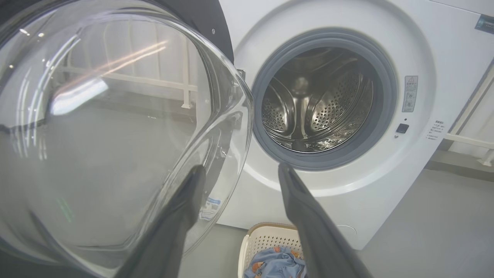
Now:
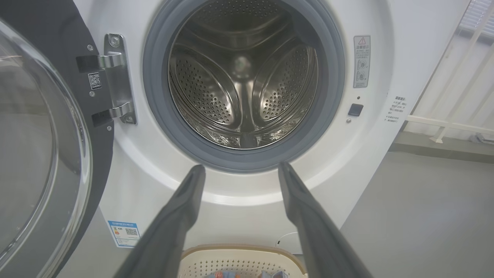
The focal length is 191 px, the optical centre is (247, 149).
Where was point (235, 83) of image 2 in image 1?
[294, 98]
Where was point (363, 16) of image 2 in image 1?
[413, 63]
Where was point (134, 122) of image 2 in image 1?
[239, 128]
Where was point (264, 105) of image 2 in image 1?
[315, 118]
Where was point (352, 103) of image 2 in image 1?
[400, 123]
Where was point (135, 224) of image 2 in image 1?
[219, 201]
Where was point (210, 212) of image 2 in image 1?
[275, 199]
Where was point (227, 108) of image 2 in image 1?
[283, 118]
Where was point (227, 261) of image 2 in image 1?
[284, 239]
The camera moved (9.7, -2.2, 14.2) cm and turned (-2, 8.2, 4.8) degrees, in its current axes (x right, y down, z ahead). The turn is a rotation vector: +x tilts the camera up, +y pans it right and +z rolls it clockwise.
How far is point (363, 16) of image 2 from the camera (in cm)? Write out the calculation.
In image 1: (413, 63)
Lens distortion: too large to triangulate
Depth by eye ≈ 26.7 cm
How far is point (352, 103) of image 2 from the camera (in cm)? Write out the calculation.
In image 1: (400, 123)
Lens distortion: small
Without the rotation = (400, 123) rotated by (2, -8.2, -4.8) degrees = (358, 108)
Parallax in x = 358 − 352 = 6 px, too small to triangulate
Depth by eye ≈ 33.8 cm
